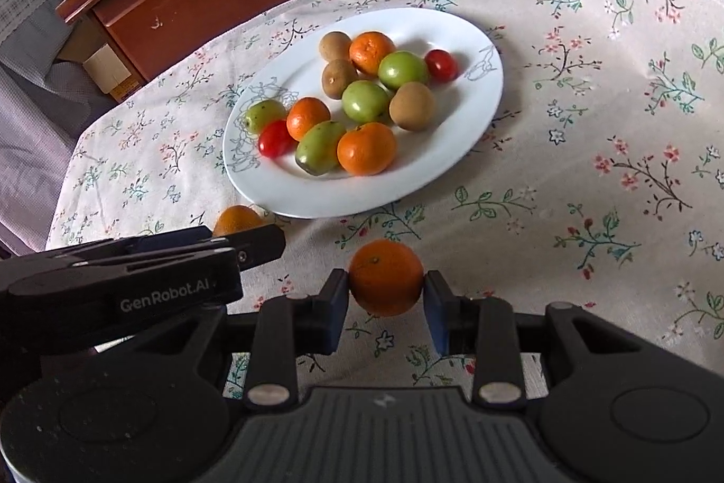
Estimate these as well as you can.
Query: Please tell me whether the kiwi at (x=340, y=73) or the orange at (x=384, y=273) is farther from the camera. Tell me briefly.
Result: Looks like the kiwi.
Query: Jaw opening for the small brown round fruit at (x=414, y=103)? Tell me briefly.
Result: About 0.03 m, judging by the image.
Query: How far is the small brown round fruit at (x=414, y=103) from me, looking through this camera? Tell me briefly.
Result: Looks like 0.23 m.
